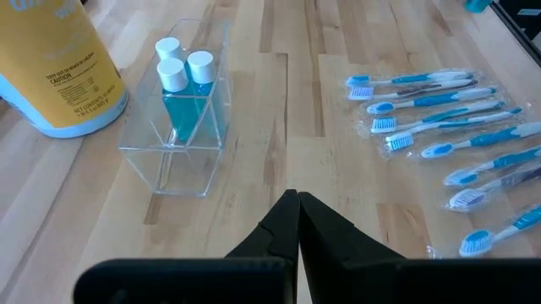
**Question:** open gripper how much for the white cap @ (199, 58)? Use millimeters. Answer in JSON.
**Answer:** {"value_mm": 20}

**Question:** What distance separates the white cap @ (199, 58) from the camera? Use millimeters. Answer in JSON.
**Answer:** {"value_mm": 241}

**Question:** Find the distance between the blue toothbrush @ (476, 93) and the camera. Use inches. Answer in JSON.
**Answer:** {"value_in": 13.7}

